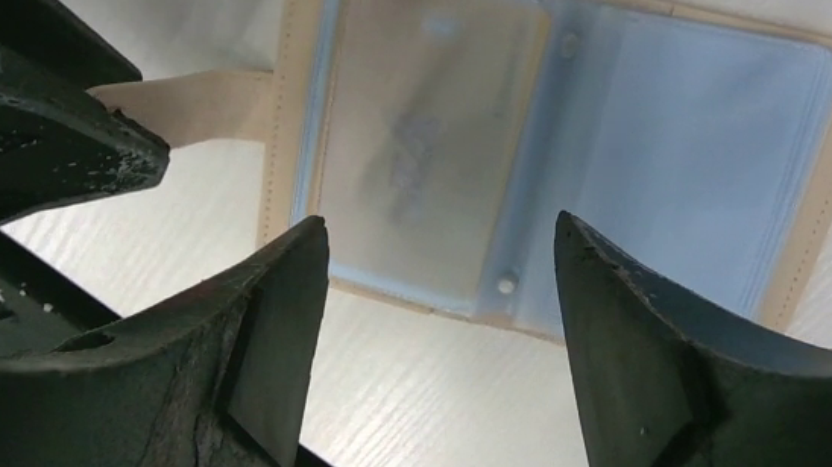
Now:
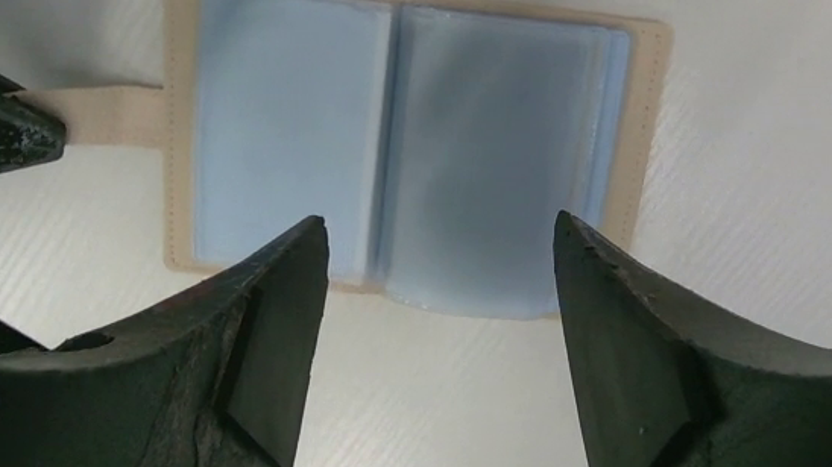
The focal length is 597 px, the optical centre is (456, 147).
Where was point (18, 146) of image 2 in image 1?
moved
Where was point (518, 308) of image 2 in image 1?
hidden
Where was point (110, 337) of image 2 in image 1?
on the gripper
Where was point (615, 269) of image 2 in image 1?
on the gripper
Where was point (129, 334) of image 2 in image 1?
on the gripper
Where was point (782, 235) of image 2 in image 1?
out of view
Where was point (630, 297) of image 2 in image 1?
on the gripper
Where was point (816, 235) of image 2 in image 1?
out of view
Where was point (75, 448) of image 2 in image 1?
on the gripper
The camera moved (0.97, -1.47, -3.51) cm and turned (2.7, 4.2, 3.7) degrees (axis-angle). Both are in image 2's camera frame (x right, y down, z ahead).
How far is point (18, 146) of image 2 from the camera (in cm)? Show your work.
Match in image 1: it moved, so can't triangulate
Estimated depth ≈ 17.7 cm
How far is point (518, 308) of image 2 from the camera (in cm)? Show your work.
Match in image 1: hidden, so can't triangulate
Estimated depth ≈ 21.0 cm
